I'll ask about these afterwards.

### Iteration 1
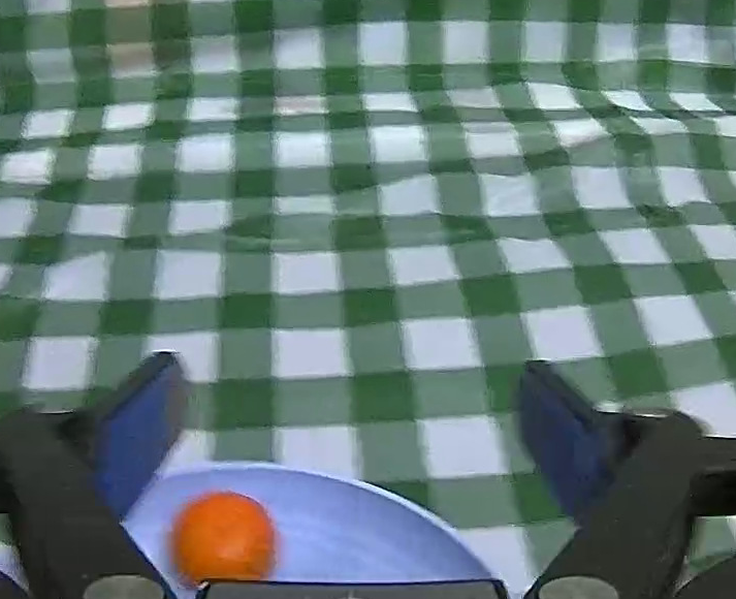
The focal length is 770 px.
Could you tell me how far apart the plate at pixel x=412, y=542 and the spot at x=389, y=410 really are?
8.0 centimetres

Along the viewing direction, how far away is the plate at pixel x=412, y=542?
27.1 centimetres

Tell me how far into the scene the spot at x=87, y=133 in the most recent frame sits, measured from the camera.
49.8 centimetres


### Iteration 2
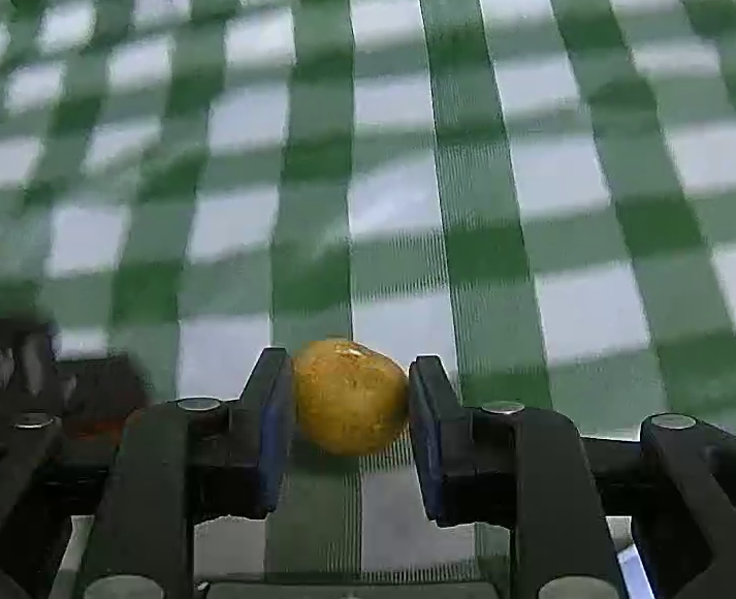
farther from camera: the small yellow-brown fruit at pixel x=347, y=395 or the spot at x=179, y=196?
the spot at x=179, y=196

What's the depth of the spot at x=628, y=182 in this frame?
26.6 centimetres

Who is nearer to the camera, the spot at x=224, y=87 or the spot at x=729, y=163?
the spot at x=729, y=163

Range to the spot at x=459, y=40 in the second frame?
32.8 centimetres

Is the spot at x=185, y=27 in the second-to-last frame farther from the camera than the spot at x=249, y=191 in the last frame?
yes

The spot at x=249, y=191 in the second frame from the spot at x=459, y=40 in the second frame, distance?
11.8 centimetres

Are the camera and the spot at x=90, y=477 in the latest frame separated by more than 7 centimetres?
yes

